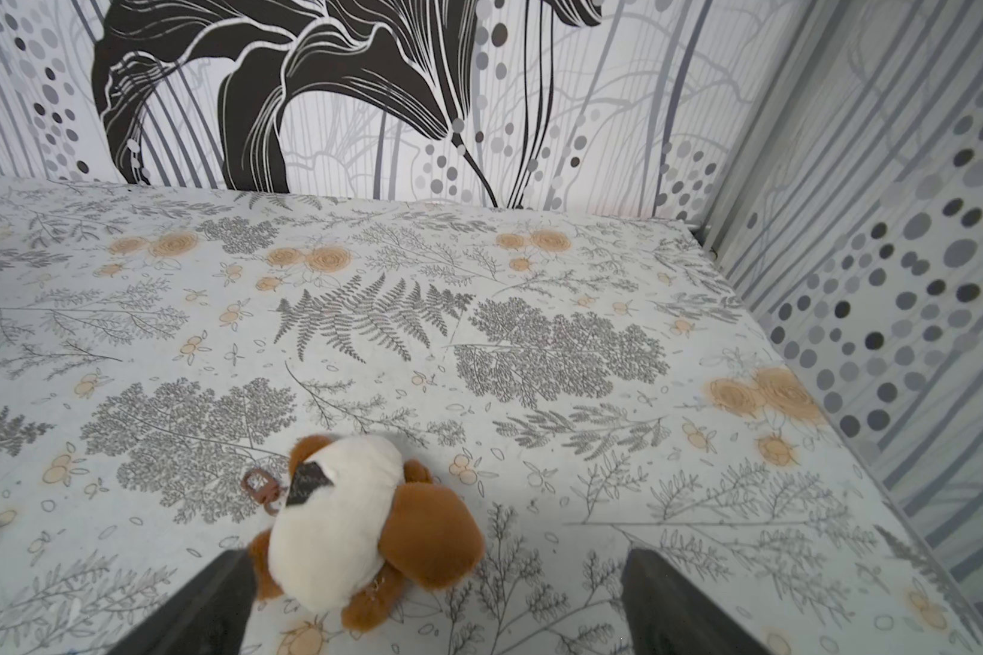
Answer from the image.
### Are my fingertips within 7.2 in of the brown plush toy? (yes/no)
yes

